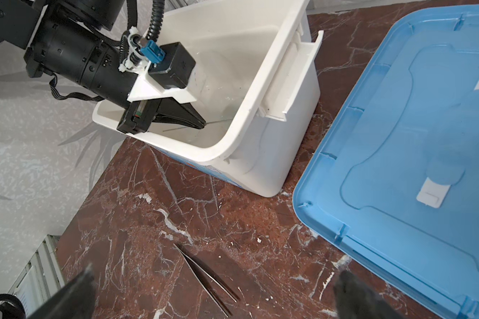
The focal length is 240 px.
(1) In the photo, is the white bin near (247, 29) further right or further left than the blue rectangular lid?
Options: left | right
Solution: left
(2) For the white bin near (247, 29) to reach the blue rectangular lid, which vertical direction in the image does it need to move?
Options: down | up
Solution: down
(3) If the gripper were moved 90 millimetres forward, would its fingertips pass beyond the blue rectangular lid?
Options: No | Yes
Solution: No
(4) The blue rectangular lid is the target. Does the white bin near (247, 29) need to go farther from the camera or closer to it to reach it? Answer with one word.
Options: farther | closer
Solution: closer
